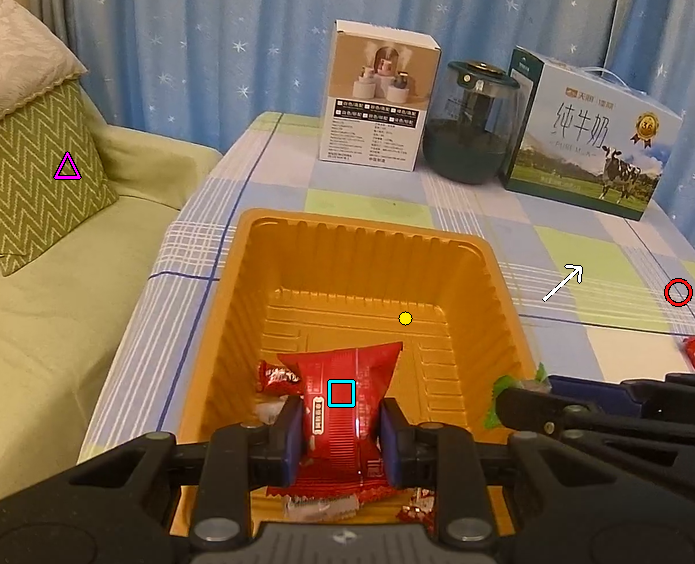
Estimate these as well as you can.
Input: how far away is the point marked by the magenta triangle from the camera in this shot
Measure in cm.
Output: 84.3
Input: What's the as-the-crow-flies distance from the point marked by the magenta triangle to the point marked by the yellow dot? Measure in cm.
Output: 91.5
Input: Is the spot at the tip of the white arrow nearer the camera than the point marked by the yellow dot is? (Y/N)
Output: N
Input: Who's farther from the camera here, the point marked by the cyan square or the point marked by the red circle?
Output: point marked by the red circle
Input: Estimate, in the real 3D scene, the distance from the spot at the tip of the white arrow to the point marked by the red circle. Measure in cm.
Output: 17.9
